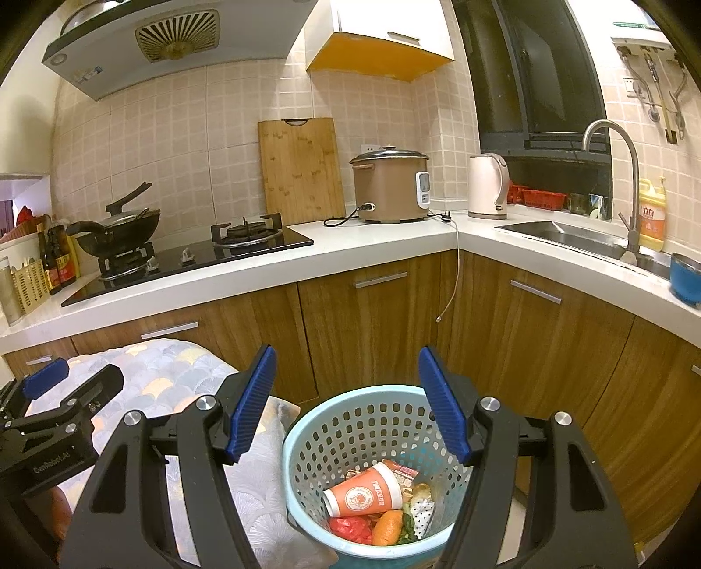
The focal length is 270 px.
[request] what's the real distance point (x=348, y=296) to the pale blue basket at (x=351, y=432)
A: 11.3 cm
B: 31.4 cm
C: 52.2 cm
D: 18.9 cm
[reply] B
[request] what's the real distance point (x=314, y=291) to the orange paper cup at (x=366, y=492)
A: 41.5 cm
B: 24.9 cm
[reply] A
[request] what's the real distance point (x=401, y=471) to point (x=239, y=75)
A: 136.2 cm
B: 61.9 cm
[reply] A
[request] what's the real distance point (x=429, y=432) to point (x=344, y=388)
A: 36.7 cm
B: 17.1 cm
C: 8.0 cm
D: 78.9 cm
[reply] A
[request] Point (x=344, y=388) farther than the pale blue basket at (x=351, y=432) by?
A: 15.1 cm
B: 7.3 cm
C: 31.3 cm
[reply] C
[request] Depth check: which is nearer the camera, point (x=401, y=471) or the orange paper cup at (x=366, y=492)?
A: point (x=401, y=471)
B: the orange paper cup at (x=366, y=492)
[reply] B
[request] I need to know: is point (x=239, y=75) over 60 cm from the camera?
A: No
B: Yes
[reply] B
